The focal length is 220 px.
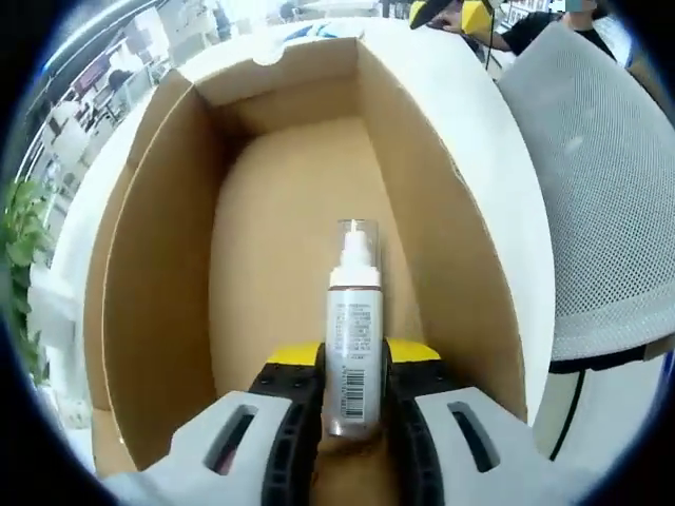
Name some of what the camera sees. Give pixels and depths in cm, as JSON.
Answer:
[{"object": "spray bottle", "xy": [353, 336], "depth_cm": 10.1}, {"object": "open shoe box", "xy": [157, 285], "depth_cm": 9.2}]

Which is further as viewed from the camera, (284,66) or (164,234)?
(284,66)

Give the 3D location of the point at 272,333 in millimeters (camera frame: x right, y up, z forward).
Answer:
(-47, -56, 128)

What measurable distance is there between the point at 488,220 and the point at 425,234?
0.305 feet

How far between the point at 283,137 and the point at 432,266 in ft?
0.604

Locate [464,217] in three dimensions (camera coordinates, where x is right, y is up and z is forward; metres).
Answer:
(0.039, 0.009, 0.066)

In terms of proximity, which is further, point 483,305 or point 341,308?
point 341,308

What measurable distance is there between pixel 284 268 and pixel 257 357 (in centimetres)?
6.3

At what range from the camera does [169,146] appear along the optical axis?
109 millimetres

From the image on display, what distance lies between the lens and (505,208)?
15.8 cm

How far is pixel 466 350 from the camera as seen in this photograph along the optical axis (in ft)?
0.236

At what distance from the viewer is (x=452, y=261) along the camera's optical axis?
0.262ft

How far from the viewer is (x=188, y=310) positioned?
0.374ft

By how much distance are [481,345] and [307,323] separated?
0.099 metres

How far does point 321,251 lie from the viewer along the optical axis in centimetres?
14.8

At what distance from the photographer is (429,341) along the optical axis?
0.369ft

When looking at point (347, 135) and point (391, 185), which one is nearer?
point (391, 185)

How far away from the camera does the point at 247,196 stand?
0.171 metres
